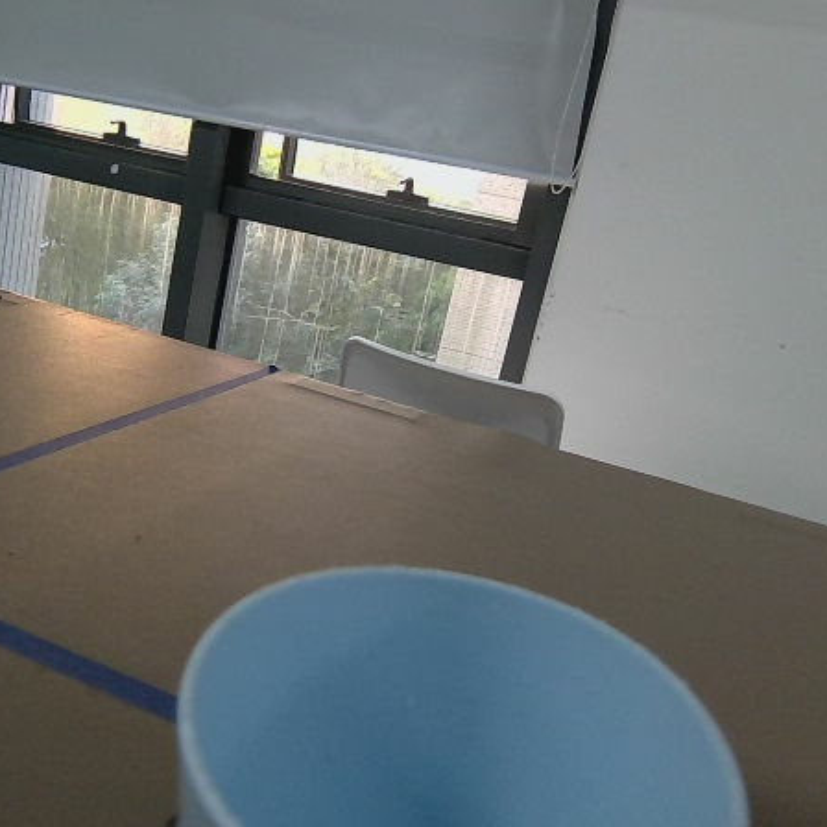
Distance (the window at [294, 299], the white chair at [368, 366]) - 100.4 cm.
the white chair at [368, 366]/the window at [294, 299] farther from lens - The window.
